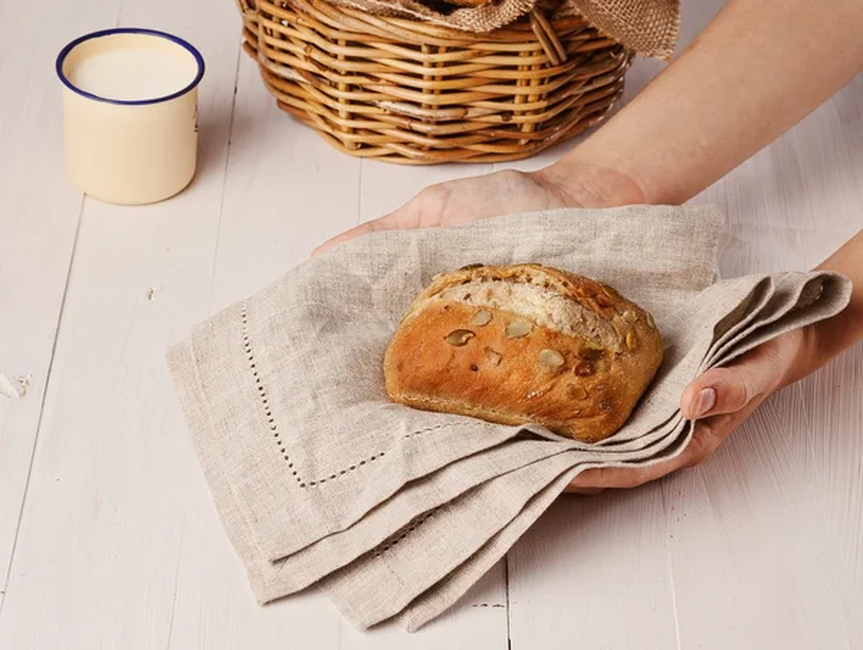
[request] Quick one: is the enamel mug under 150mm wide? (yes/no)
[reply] yes
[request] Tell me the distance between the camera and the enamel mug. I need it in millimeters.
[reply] 1028mm
